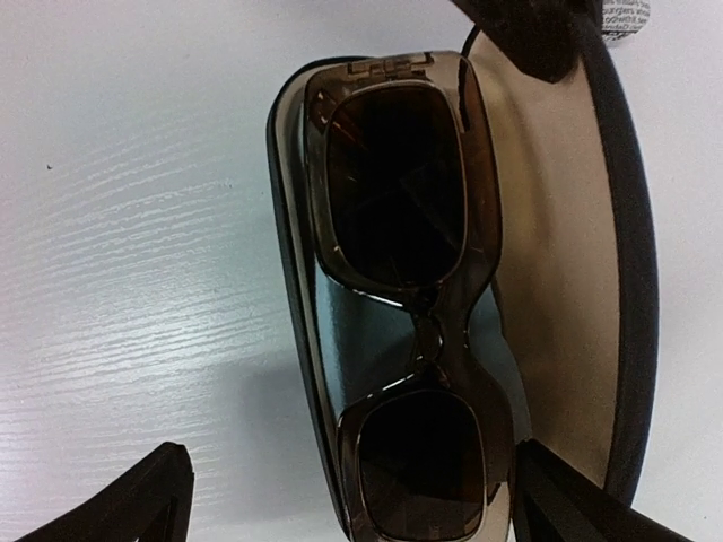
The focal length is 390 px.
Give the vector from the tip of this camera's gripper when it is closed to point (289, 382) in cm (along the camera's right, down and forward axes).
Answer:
(-2.2, -1.4, 3.7)

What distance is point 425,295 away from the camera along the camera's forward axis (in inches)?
3.48

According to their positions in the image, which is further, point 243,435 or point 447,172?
point 243,435

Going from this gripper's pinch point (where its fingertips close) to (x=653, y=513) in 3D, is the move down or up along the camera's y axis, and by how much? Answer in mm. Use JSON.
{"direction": "down", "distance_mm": 99}

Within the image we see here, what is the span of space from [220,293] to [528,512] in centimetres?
11.7

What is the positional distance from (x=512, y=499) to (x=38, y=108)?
221 millimetres

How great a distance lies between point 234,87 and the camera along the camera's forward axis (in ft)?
0.416

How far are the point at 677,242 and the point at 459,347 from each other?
164mm

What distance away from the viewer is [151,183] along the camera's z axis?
0.123 m

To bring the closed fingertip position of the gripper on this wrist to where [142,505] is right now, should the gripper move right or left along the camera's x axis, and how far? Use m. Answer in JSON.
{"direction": "left", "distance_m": 0.049}

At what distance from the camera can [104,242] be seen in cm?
12.1

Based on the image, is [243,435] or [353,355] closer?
[353,355]

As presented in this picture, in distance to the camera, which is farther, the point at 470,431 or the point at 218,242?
the point at 218,242

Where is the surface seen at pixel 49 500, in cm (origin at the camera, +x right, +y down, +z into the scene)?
(-13.7, 10.3, 11.5)

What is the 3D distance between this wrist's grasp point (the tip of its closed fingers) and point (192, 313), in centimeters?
7.4

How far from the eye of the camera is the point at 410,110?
0.088 m

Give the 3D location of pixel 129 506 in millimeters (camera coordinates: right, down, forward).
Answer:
(-50, 52, 65)

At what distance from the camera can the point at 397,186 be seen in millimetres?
88

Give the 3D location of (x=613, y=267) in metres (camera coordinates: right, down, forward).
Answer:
(0.044, -0.001, 0.056)

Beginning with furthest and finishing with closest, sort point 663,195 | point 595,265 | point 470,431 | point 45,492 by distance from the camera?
point 663,195 → point 45,492 → point 470,431 → point 595,265

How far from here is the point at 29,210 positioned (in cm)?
11.6

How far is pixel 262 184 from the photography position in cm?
12.9

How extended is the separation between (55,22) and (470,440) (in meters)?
0.228

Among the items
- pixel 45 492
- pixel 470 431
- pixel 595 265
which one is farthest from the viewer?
pixel 45 492

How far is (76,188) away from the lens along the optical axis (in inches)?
4.68

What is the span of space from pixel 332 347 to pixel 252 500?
8.7 centimetres

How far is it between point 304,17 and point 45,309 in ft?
0.500
